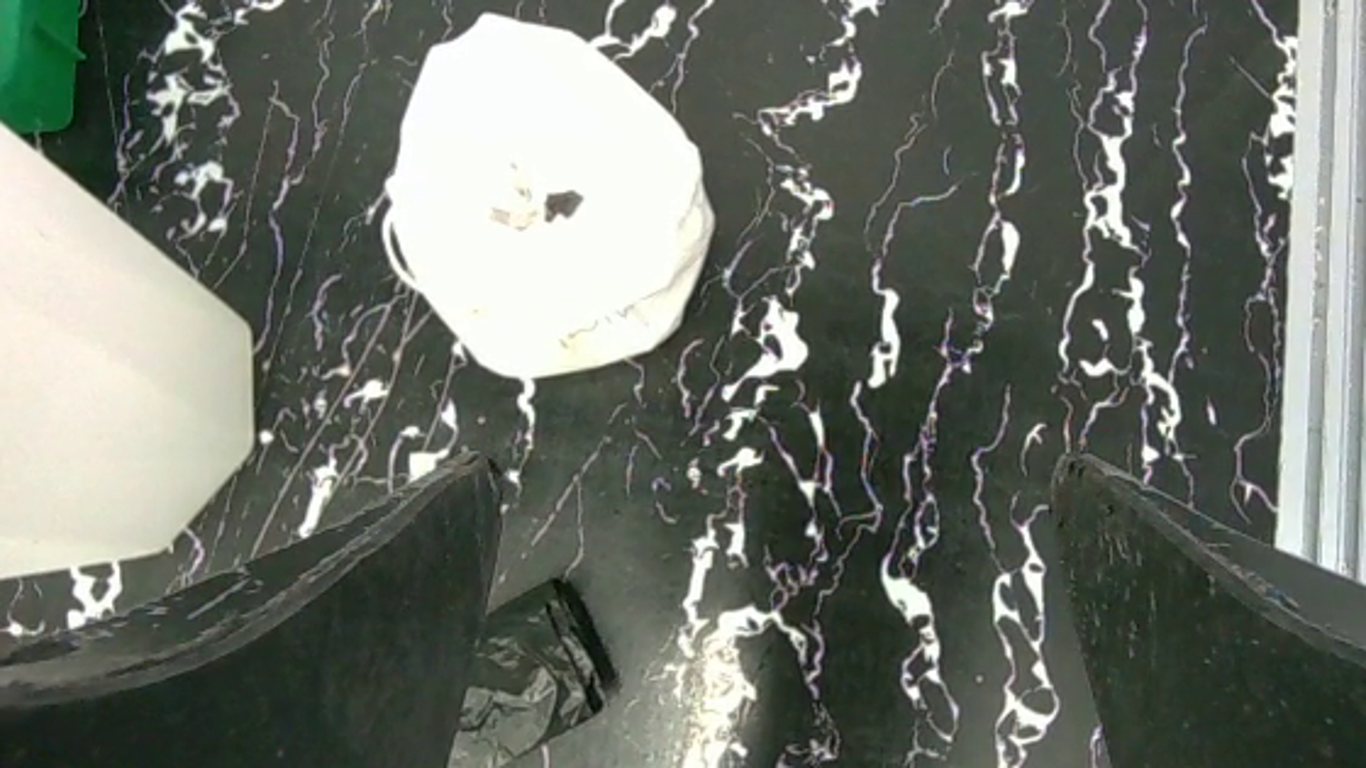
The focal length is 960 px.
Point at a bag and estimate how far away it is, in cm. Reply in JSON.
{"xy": [550, 220], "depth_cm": 40.4}
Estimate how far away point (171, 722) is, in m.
0.070
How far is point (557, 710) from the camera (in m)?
0.411
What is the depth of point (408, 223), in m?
0.398
